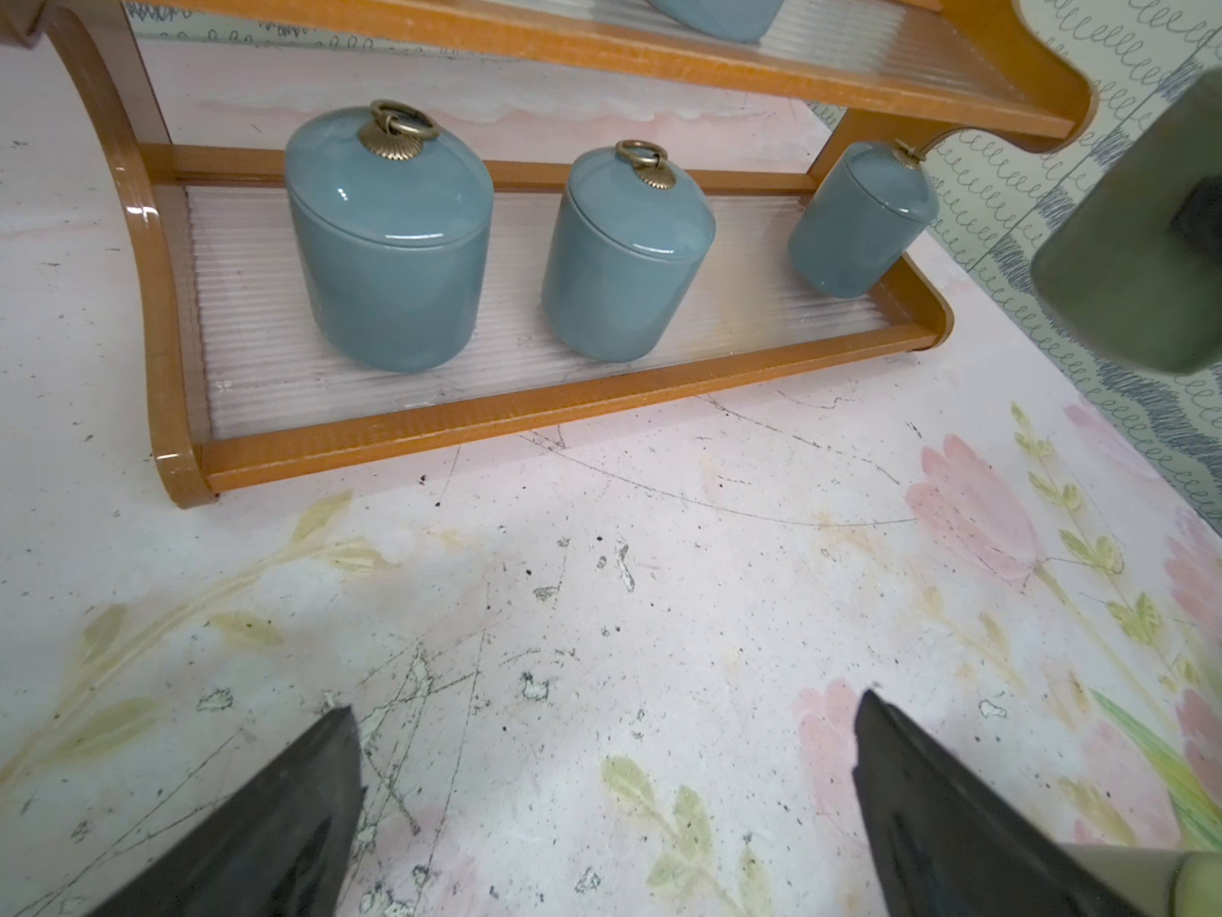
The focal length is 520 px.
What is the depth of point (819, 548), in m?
0.30
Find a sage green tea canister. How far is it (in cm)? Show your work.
Position in the image: (389, 189)
Endpoints: (301, 256), (491, 216)
Size in pixels = sqrt((491 - 301)^2 + (256 - 216)^2) = 194 px
Actual size: about 7.3 cm
Depth = focal length * actual size / size in pixels = 520 * 7.3 / 194 = 19.6 cm
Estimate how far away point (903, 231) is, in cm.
34.7
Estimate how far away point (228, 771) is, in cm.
17.1
